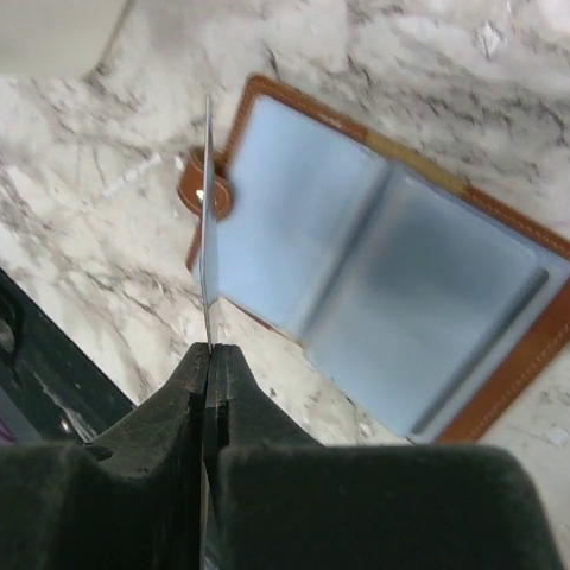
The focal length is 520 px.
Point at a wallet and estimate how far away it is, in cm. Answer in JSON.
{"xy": [432, 296], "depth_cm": 19.1}
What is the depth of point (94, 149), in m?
0.33
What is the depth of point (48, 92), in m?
0.34
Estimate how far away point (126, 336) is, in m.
0.35
